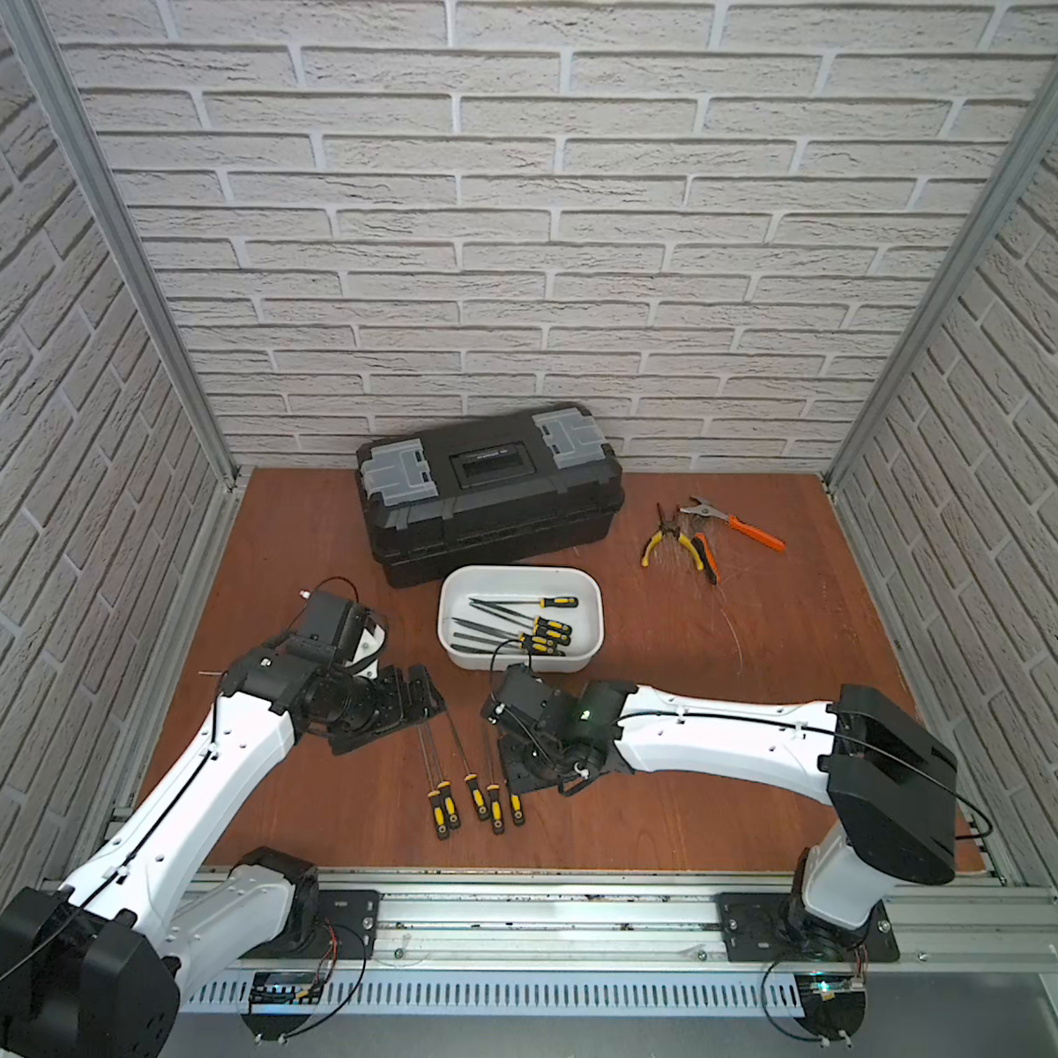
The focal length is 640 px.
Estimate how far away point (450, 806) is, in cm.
83.3
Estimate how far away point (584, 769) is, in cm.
59.3
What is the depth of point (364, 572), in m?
1.085
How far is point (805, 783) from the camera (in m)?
0.467
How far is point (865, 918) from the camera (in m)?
0.613
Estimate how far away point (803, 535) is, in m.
1.138
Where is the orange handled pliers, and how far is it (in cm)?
(699, 510), 116.8 cm
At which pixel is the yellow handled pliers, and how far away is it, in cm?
(671, 526), 114.7 cm
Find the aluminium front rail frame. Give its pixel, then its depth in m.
(476, 936), 0.750 m
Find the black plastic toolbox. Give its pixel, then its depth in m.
(495, 490), 0.970 m
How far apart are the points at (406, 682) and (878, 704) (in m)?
0.462
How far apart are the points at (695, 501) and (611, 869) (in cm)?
65.5
